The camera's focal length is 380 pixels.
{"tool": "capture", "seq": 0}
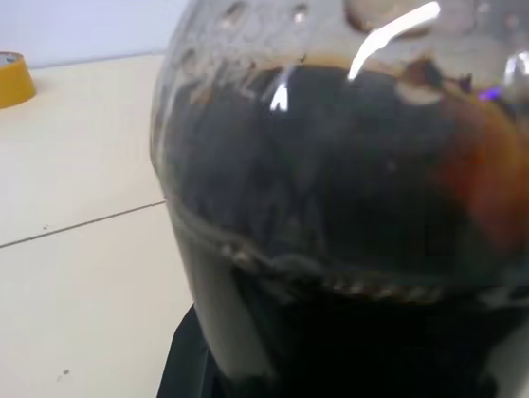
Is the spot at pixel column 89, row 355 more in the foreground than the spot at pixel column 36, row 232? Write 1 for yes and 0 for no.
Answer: 1
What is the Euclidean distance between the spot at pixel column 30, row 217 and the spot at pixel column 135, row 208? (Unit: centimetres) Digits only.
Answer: 6.4
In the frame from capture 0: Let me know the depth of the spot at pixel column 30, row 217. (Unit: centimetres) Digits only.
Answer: 23.0
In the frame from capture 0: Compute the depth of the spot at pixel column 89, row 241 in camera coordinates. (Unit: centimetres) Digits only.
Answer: 21.1
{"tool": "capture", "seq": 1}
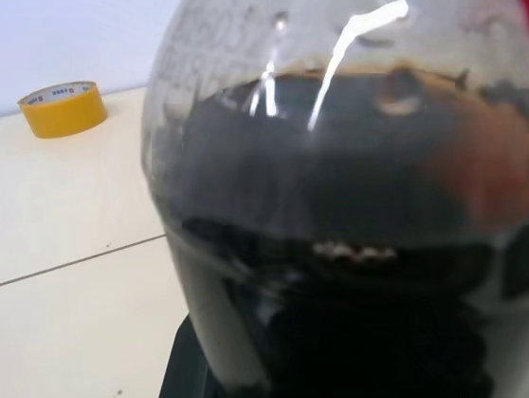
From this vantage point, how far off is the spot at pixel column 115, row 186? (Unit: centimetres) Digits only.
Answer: 29.5
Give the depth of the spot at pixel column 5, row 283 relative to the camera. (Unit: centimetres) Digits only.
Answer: 21.1
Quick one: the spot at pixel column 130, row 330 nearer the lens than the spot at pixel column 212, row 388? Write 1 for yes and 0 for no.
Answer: 0
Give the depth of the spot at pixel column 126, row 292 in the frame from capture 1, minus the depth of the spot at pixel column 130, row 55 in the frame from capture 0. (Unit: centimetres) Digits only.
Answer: -35.1
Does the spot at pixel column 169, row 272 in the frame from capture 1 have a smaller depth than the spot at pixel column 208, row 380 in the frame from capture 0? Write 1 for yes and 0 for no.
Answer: 0
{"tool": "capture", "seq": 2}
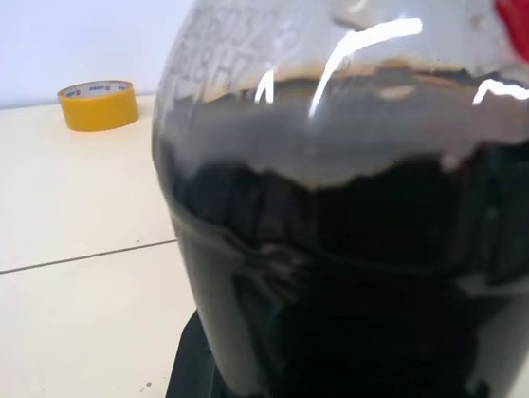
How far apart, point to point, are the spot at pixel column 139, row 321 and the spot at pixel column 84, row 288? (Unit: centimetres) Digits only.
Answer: 4.4
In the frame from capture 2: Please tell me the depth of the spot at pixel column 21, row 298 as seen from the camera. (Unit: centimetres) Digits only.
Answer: 19.5
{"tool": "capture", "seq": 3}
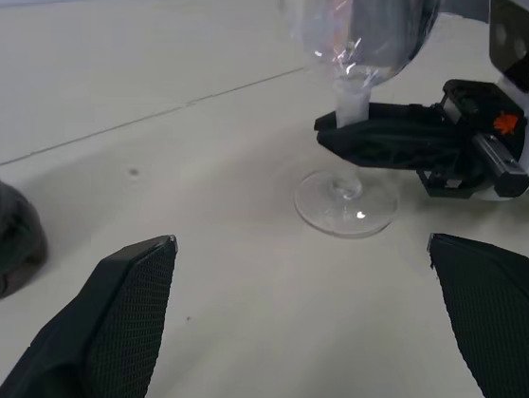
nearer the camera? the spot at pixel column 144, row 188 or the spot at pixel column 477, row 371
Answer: spot at pixel column 477, row 371
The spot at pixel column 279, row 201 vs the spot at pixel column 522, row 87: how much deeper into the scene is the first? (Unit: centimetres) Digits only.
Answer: 5.4
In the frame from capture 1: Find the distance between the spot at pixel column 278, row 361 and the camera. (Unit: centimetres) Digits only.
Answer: 8.2
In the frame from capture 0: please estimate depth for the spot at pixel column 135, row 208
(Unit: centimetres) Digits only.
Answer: 23.5
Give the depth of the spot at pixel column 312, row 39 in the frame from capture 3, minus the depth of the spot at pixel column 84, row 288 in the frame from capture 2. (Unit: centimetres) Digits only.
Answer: -3.2
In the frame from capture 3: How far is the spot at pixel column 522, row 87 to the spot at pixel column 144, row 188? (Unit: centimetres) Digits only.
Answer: 21.4
